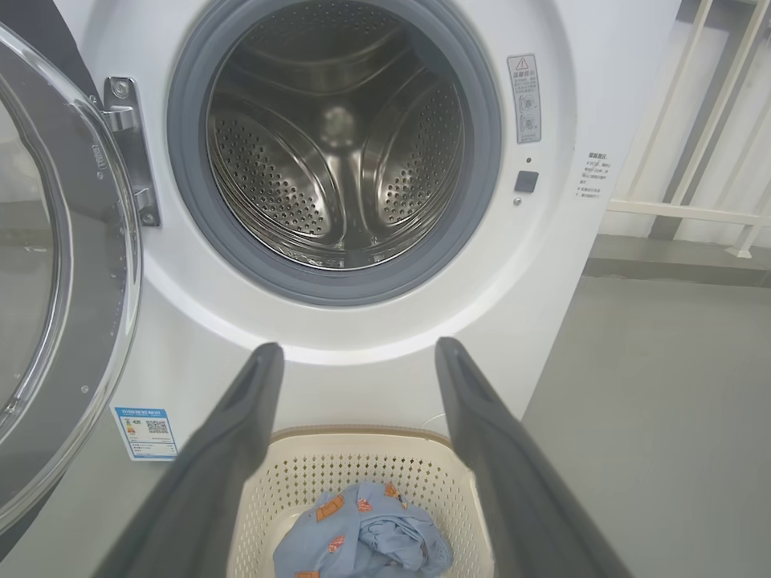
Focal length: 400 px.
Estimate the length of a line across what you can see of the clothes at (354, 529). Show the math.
True size ≈ 16.7 cm
Edges: (290, 529), (439, 529)
Size in pixels = 439 - 290 = 149 px
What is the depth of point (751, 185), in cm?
123.6
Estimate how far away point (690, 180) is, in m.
1.266
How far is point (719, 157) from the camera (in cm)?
123.3
